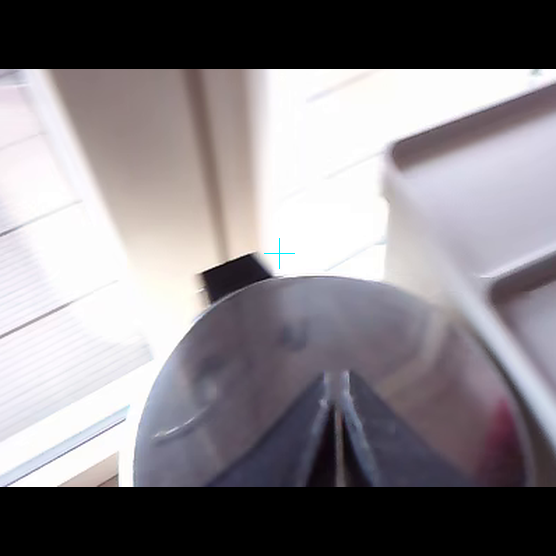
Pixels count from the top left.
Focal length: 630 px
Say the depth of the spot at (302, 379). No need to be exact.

48 cm

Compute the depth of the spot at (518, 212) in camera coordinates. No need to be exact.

53 cm

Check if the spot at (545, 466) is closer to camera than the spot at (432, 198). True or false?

true

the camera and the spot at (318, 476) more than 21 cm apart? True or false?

false

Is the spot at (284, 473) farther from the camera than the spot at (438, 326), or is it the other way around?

the spot at (438, 326)

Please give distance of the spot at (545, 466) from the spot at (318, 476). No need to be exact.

42 cm

